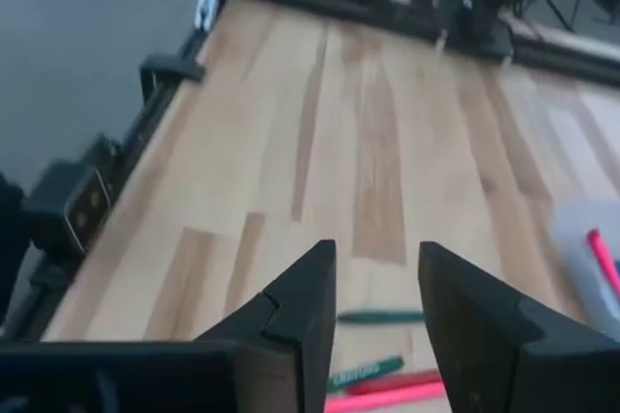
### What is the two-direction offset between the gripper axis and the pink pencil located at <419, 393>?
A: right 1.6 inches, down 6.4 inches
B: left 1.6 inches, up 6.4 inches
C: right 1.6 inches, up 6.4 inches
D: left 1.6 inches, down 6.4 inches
A

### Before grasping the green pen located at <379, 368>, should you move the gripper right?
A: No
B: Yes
B

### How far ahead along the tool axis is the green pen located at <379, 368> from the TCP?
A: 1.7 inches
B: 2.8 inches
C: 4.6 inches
C

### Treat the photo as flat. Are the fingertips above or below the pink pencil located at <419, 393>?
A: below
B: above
B

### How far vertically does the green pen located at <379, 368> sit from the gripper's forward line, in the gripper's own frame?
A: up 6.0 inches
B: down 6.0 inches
B

